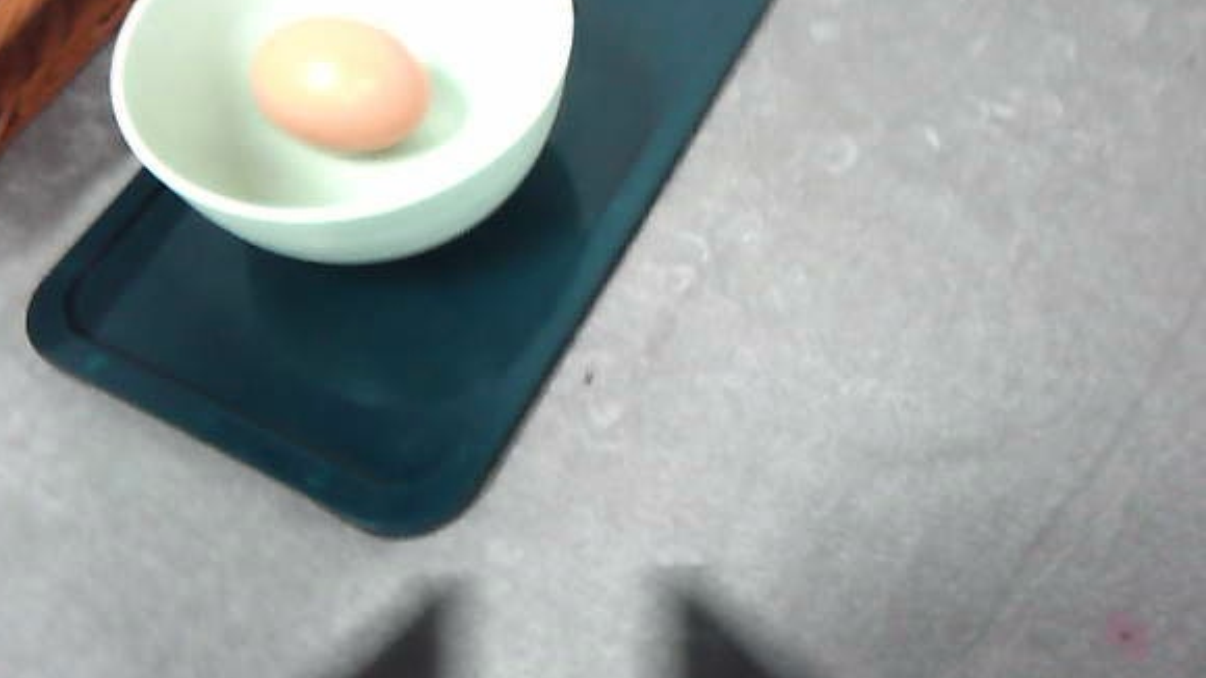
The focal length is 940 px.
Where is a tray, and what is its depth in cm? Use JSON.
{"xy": [377, 387], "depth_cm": 28.6}
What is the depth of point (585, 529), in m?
0.266
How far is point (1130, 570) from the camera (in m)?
0.251
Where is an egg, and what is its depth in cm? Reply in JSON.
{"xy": [335, 82], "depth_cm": 28.5}
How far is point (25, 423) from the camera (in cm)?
29.2
